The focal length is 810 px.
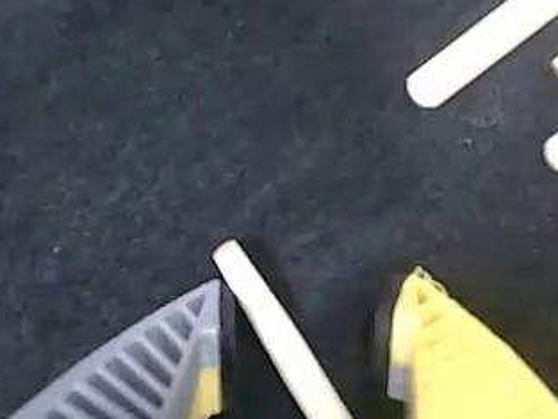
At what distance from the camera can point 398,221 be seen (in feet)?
0.404

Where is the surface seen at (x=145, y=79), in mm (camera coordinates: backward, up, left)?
(-117, 19, 20)

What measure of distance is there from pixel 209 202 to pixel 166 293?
0.056 feet

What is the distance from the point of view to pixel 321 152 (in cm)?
12.0

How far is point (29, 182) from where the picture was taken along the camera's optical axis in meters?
0.123

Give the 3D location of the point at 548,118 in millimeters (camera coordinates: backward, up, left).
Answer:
(-116, 13, -38)

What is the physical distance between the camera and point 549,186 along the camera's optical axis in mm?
120

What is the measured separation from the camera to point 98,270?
128 mm

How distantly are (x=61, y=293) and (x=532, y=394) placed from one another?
0.236 ft

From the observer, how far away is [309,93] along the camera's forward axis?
117mm

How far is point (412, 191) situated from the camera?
0.121 metres

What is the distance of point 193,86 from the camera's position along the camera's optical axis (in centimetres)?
11.7

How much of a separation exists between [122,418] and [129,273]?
3.3 centimetres

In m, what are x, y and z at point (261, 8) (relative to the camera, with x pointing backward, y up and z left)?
(-0.113, 0.028, 0.003)

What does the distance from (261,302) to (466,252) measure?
33 mm

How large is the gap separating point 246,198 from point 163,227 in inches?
0.55

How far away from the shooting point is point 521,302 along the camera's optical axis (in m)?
0.126

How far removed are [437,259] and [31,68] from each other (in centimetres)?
6.7
